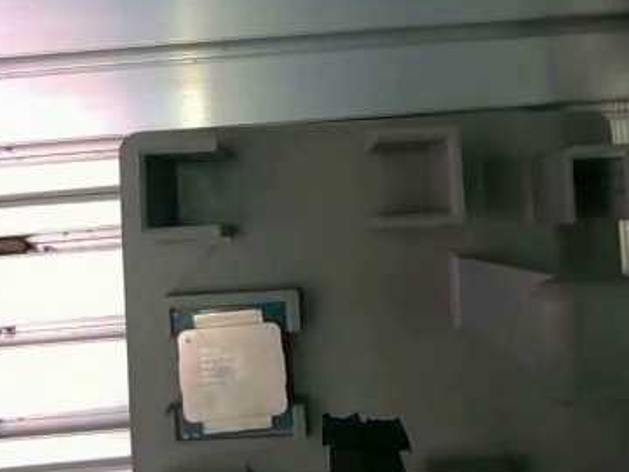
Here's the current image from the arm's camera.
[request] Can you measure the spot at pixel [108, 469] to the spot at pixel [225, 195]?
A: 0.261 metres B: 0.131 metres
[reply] B
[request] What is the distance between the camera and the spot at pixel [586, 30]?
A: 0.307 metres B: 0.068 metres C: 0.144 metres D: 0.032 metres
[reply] A
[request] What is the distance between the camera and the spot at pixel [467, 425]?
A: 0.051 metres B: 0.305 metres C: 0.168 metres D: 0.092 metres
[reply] B
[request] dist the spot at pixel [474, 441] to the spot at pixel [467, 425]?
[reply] 0.007 metres
